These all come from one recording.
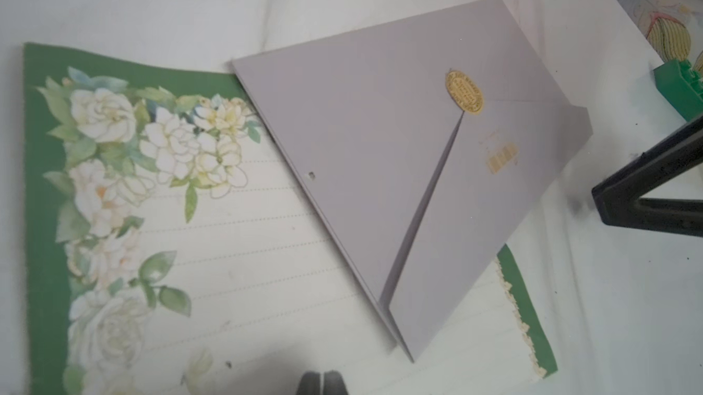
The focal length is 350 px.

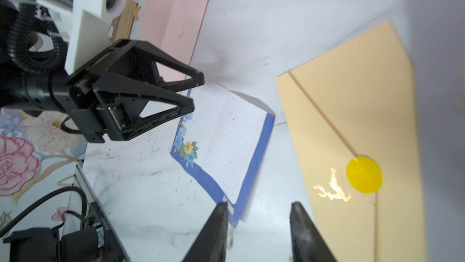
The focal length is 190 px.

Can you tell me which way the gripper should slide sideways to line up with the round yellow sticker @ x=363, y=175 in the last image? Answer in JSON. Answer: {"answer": "right"}
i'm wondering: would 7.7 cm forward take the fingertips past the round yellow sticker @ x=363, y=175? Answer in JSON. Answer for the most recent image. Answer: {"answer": true}
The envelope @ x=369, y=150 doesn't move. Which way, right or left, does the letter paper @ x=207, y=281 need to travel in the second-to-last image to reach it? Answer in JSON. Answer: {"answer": "right"}
